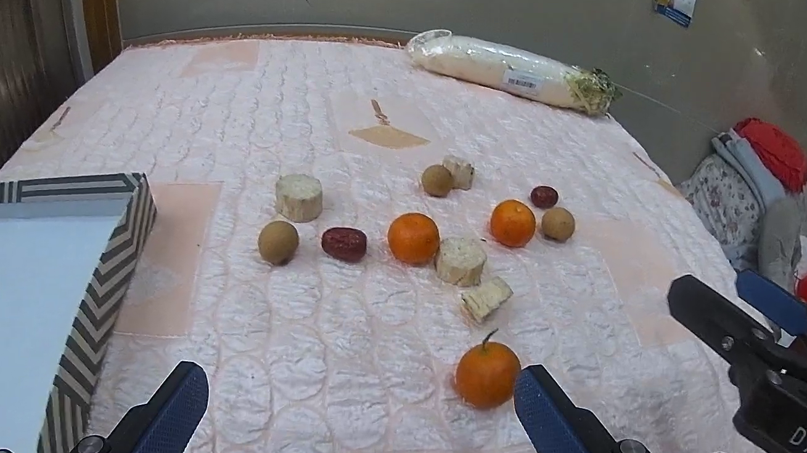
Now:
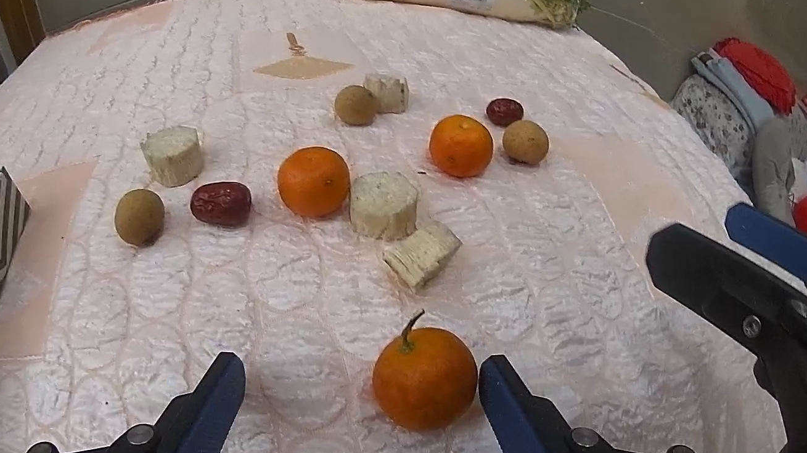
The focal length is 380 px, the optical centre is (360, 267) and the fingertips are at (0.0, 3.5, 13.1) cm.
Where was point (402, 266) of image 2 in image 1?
[475, 304]
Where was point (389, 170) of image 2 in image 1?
[464, 236]
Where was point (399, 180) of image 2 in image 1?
[473, 245]
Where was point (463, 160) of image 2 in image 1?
[514, 235]
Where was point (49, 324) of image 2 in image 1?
[192, 312]
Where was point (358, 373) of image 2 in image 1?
[441, 371]
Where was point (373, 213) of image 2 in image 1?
[457, 266]
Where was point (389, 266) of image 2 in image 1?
[465, 303]
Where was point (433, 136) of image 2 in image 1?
[494, 214]
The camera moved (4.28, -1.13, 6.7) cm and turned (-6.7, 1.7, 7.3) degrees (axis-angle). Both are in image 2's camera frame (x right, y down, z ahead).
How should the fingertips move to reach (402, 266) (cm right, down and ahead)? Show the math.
Match in image 1: (475, 304)
Lens distortion: too large to triangulate
Estimated depth ≈ 14.1 cm
Right of the camera = (x - centre x) · depth / focal length = (402 - 360) · 14.1 / 380 = 1.6 cm
Down from the camera = (y - centre y) · depth / focal length = (266 - 267) · 14.1 / 380 = 0.0 cm
From the fingertips = (right, down, depth) - fingertips = (1.6, 0.0, 14.1) - (0.0, 3.5, 13.1) = (1.6, -3.5, 1.0) cm
Between the fingers? no
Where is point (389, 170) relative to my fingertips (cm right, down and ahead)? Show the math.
Match in image 1: (464, 236)
Lens distortion: small
Corrected for the turn = (464, 236) rotated by (6.7, -1.7, -7.3) degrees = (446, 179)
Disparity in x = 446 - 389 = 57 px
Pixels from centre = 446 - 360 = 86 px
Depth = (focal length · move right - pixels from centre · move ahead) / disparity = (380 · 4.28 - 86 · 6.7) / 57 = (1626.4 - 576.2) / 57 = 1050.2 / 57 = 18.4 cm
Right of the camera = (x - centre x) · depth / focal length = (389 - 360) · 18.4 / 380 = 1.4 cm
Down from the camera = (y - centre y) · depth / focal length = (170 - 267) · 18.4 / 380 = -4.7 cm
From the fingertips = (right, down, depth) - fingertips = (1.4, -4.7, 18.4) - (0.0, 3.5, 13.1) = (1.4, -8.2, 5.3) cm
Between the fingers? no
